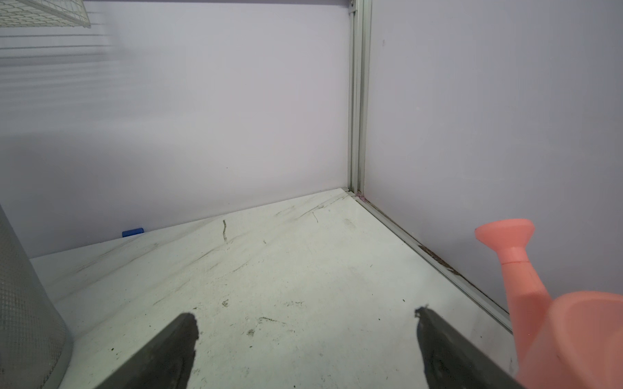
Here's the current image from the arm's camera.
depth of the pink watering can at pixel column 565, row 333 13.0 centimetres
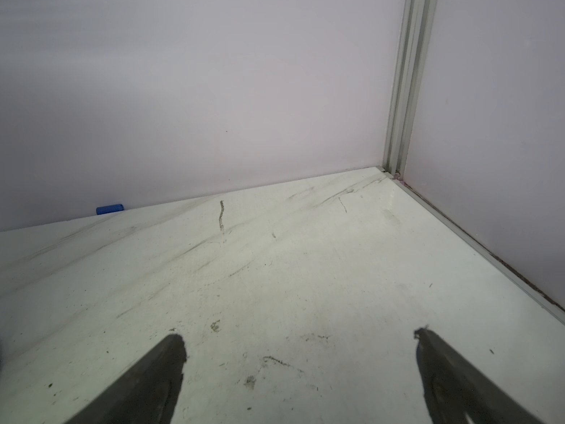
depth of the spot at column 491, row 60 26.9 centimetres
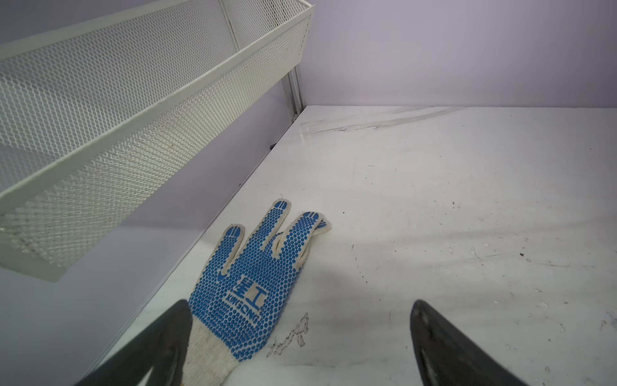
depth of the blue-dotted work glove at pixel column 246, row 283 23.9 centimetres
